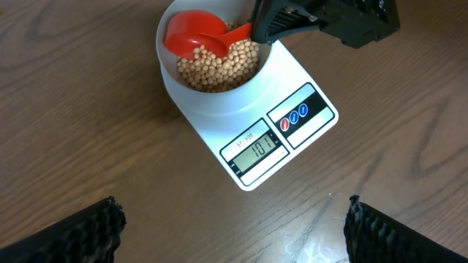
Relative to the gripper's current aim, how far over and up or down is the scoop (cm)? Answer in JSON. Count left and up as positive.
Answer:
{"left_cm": 4, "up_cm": 6}
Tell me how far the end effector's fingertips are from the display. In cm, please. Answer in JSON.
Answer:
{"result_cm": 19}
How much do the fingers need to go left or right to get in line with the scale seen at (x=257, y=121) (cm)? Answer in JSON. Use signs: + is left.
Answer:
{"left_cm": -3}
